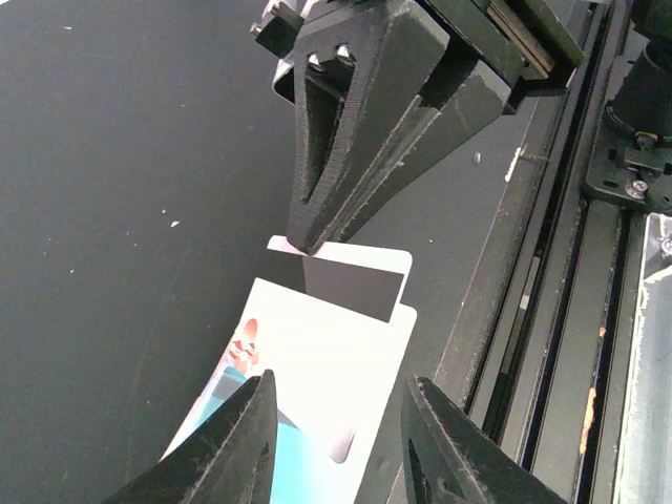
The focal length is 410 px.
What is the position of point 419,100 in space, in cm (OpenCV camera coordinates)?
(2.6, -4.8, 12.7)

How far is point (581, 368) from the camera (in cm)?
24.2

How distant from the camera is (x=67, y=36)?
49.8cm

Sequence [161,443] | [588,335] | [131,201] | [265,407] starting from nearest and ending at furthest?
1. [265,407]
2. [161,443]
3. [588,335]
4. [131,201]

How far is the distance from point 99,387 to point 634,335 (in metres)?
0.329

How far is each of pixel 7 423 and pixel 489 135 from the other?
407 mm

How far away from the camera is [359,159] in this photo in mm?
122

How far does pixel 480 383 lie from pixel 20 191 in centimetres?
39.5

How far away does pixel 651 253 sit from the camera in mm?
281

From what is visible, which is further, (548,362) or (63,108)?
(63,108)

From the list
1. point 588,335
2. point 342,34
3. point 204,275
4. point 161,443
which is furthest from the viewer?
point 204,275

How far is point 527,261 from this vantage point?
0.290 meters

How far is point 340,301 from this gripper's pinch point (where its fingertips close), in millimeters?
31

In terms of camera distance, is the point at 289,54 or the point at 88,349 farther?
the point at 88,349

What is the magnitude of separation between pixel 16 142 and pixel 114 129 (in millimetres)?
94

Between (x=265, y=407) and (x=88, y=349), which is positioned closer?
(x=265, y=407)

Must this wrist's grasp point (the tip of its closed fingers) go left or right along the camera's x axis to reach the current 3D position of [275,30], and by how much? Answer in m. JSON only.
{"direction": "left", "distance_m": 0.028}

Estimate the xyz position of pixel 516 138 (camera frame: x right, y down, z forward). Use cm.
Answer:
(15.8, -10.3, 36.0)

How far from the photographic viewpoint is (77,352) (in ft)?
0.864

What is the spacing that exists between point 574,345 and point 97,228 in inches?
13.83

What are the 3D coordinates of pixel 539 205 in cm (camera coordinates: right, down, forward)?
(15.8, -3.9, 31.9)

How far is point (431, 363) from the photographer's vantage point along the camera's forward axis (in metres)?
0.250

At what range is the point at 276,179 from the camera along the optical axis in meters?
0.343

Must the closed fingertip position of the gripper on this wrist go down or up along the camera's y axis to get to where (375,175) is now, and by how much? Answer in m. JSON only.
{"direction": "up", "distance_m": 0.058}

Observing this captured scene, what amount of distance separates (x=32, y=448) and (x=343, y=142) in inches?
9.92

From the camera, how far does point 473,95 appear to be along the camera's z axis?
0.397 ft

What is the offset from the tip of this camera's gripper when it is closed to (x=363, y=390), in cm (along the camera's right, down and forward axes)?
(0.6, 0.0, 0.5)
